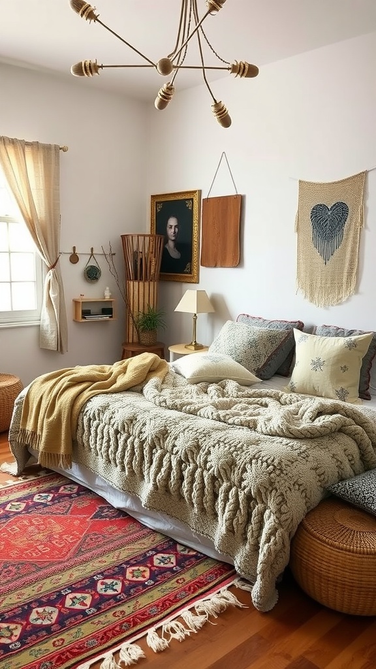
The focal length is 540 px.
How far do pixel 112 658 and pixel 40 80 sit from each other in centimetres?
411

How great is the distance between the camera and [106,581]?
2.19 metres

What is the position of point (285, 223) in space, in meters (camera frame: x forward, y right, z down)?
(3.95, 0.72, -0.82)

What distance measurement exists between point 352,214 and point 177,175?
187cm

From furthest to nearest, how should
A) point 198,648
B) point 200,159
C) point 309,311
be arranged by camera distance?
point 200,159, point 309,311, point 198,648

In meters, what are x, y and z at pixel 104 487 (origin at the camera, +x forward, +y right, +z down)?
(2.84, -0.44, 0.81)

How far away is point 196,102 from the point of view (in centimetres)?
457

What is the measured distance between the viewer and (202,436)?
7.55 ft

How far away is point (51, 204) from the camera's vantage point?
14.4 feet

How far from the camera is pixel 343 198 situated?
3.56m

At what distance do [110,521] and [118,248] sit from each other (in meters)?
2.94

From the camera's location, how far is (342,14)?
3.10 meters

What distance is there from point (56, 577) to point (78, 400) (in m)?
0.95

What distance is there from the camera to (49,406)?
9.74 feet

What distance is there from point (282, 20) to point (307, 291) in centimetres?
170

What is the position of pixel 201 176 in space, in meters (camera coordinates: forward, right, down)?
(4.60, 0.11, -1.35)

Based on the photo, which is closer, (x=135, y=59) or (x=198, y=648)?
(x=198, y=648)

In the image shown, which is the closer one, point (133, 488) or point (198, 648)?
point (198, 648)

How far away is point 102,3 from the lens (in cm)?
307

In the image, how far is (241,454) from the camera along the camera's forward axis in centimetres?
214

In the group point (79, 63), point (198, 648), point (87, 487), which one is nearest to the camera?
point (198, 648)

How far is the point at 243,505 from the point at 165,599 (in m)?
0.47

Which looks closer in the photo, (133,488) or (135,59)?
(133,488)
